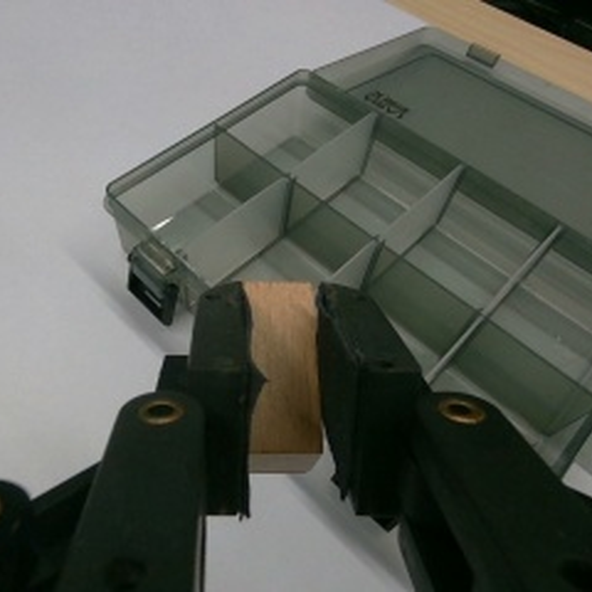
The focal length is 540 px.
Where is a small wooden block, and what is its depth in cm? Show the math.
Pixel: (282, 358)
Edge pixels: (279, 283), (286, 473)
Span in the image = √((286 − 279)² + (473 − 283)²) = 190 px
Real span ≈ 3.3 cm
Distance from the camera = focal length × real span ÷ span in the image = 540 × 3.3 ÷ 190 = 9.4 cm
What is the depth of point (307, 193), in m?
0.228
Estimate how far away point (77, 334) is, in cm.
23.4
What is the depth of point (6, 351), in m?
0.228
